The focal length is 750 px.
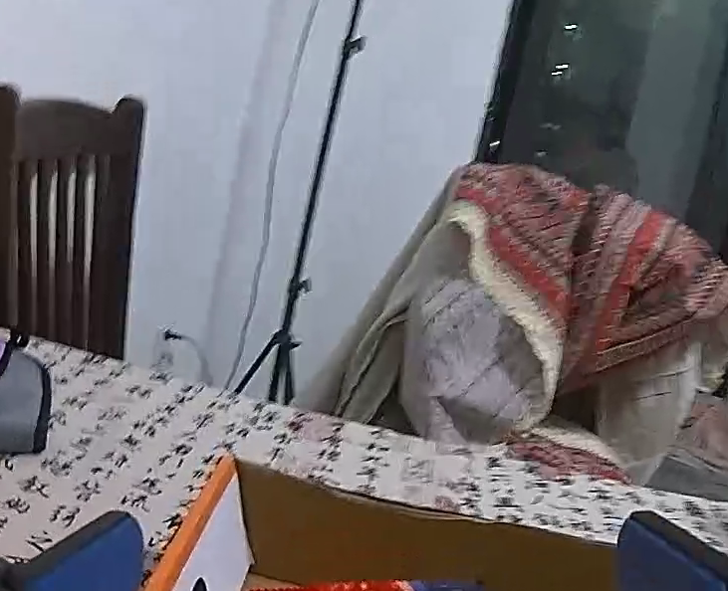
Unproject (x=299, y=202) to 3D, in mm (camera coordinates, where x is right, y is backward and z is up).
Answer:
(-153, -1752, 220)

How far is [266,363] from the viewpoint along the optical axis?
1831mm

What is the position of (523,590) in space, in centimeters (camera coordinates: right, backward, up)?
(9.1, -39.6, -16.8)

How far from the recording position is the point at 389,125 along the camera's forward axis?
1.763 meters

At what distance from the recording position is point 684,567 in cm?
10.5

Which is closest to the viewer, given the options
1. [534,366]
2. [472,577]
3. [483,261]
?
[472,577]

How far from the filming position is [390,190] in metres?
1.790

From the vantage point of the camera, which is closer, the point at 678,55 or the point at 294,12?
the point at 294,12

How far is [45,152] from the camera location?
2.805ft

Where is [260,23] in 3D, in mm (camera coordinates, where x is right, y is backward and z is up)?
(-252, -1714, 662)

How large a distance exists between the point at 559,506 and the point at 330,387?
0.797 metres

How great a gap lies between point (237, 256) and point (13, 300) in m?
1.042

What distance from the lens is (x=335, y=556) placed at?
401mm

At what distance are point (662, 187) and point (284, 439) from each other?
1.685 metres

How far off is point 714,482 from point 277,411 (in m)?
2.480

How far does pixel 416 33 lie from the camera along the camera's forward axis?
5.718ft

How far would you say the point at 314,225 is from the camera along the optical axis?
1765 millimetres

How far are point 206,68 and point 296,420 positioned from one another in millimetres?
1033

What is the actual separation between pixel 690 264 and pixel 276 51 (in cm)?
112.5

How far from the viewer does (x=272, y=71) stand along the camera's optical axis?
177.9cm

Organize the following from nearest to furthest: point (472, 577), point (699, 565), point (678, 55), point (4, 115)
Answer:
point (699, 565) → point (472, 577) → point (4, 115) → point (678, 55)

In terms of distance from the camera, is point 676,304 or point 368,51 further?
point 368,51

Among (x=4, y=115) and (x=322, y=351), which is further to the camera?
(x=322, y=351)
